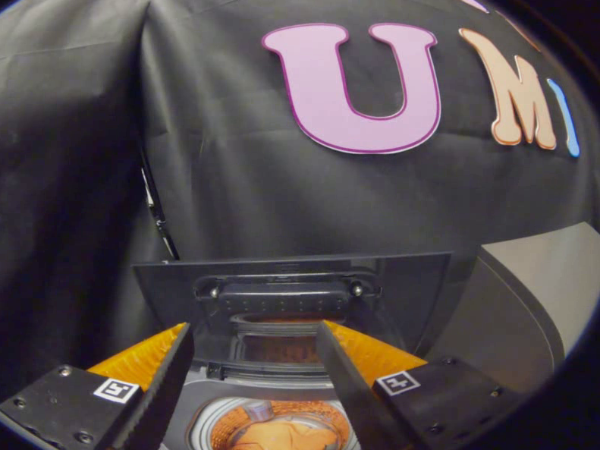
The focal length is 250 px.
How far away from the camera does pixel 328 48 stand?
31.8 cm

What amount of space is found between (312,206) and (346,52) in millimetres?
332

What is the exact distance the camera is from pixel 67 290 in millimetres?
215

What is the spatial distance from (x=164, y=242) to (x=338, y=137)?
378 mm

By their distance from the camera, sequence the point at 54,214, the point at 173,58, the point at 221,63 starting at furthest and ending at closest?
the point at 221,63, the point at 173,58, the point at 54,214

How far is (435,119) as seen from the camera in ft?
1.149

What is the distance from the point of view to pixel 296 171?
0.431 m

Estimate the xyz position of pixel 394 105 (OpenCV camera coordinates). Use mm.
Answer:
(171, -231, 360)

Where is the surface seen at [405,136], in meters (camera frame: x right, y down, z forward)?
(0.189, -0.174, 0.380)

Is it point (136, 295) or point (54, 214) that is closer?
point (54, 214)

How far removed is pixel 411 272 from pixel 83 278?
1.365ft

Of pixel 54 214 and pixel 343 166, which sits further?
pixel 343 166

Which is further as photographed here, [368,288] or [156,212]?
[156,212]

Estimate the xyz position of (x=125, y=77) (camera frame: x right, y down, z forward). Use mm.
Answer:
(-260, -277, 252)

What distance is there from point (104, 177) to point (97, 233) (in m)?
0.097

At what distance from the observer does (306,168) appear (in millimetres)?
428

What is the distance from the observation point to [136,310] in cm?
33.2

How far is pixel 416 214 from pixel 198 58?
1.732ft

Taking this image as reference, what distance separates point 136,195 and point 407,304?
1.461 ft

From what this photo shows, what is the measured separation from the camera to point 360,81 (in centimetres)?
34.8

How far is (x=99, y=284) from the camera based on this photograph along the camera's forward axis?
0.276 meters

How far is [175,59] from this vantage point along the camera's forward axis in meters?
0.306

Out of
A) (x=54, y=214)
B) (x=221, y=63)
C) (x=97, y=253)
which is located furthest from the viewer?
(x=221, y=63)
